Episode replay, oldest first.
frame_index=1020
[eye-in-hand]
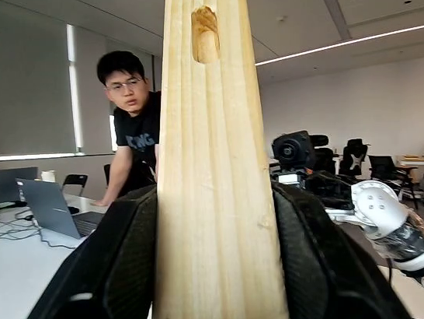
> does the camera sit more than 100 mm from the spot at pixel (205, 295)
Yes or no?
no
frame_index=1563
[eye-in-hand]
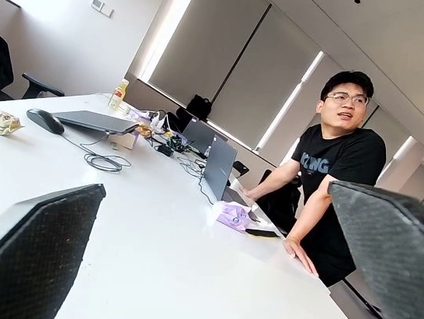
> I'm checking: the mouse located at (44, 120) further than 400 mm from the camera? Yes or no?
yes
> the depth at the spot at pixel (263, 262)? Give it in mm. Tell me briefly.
713 mm, roughly.
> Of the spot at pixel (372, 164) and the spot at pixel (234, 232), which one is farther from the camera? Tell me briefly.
The spot at pixel (372, 164) is the farther one.
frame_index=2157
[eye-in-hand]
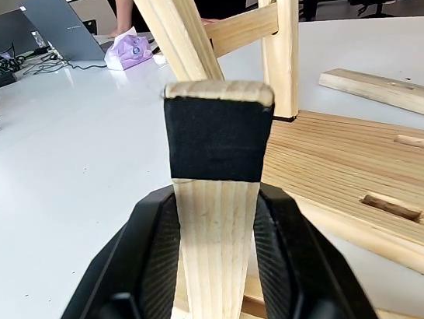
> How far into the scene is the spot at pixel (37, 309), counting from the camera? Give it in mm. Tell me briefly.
Looks like 179 mm.
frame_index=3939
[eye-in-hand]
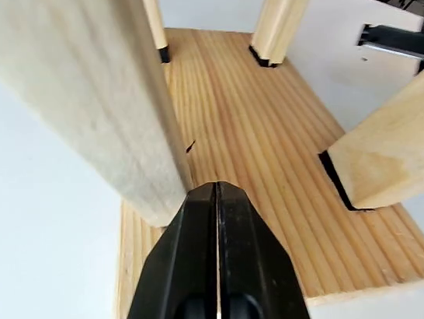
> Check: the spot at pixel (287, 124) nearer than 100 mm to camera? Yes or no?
no
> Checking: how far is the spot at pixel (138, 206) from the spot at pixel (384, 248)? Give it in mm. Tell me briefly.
About 122 mm, straight-line.
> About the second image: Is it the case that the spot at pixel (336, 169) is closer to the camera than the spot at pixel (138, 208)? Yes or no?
no
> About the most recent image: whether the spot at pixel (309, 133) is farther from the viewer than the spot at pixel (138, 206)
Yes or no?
yes
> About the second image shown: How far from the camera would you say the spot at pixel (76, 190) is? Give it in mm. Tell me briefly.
Roughly 75 mm from the viewpoint.
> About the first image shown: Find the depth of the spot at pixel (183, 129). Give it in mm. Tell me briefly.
Close to 93 mm.
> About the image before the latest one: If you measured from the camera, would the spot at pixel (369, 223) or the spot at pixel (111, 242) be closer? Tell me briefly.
The spot at pixel (111, 242), I think.
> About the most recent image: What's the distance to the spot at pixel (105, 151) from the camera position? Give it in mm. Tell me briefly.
The depth is 64 mm.
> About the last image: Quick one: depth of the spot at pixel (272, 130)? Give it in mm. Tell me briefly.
167 mm or so.
